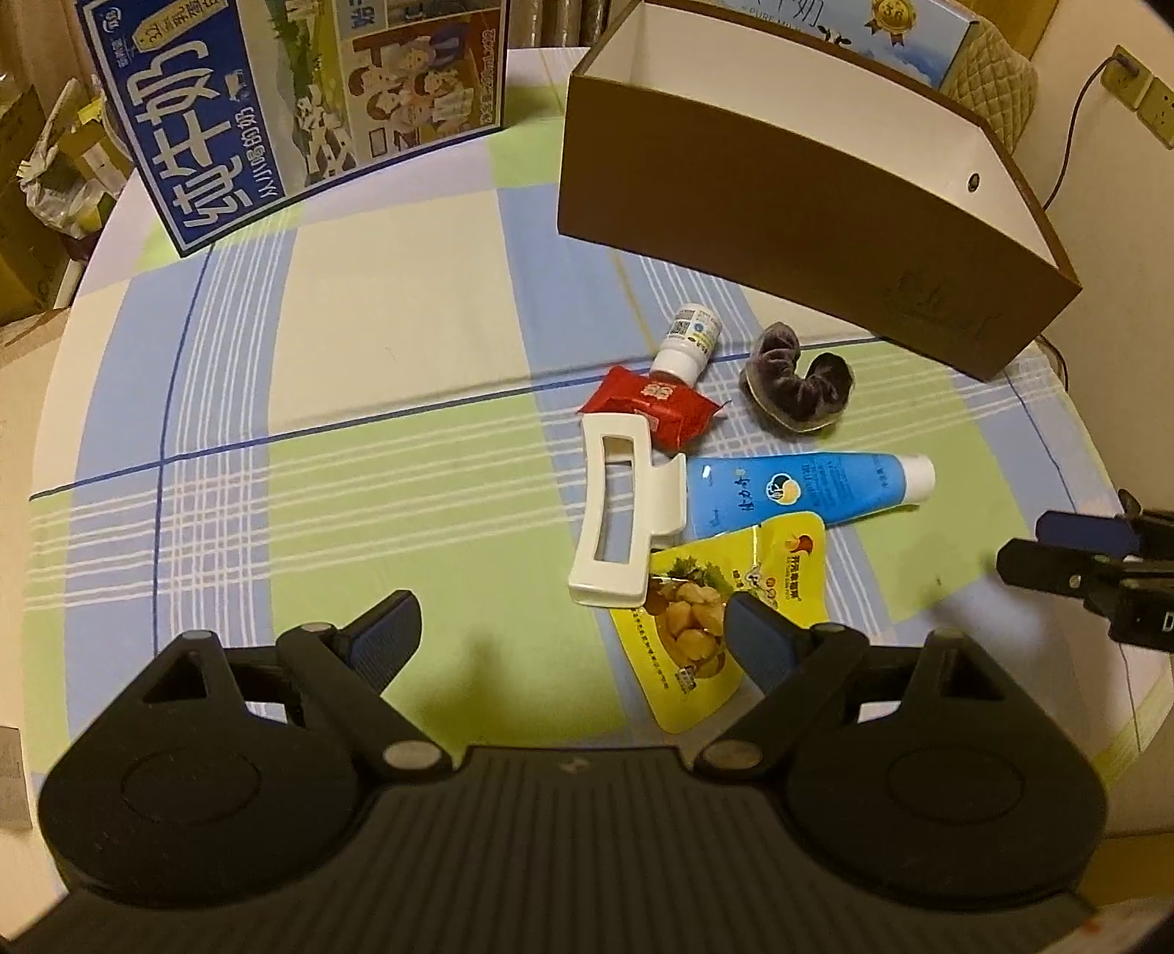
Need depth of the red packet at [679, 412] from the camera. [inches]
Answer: 9.9 inches
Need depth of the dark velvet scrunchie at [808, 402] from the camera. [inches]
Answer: 10.2 inches
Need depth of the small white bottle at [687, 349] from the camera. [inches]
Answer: 10.8 inches
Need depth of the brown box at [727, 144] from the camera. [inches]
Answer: 9.5 inches
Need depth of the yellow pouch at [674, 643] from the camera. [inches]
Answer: 8.5 inches
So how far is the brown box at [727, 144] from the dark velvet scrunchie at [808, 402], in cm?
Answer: 14.1 centimetres
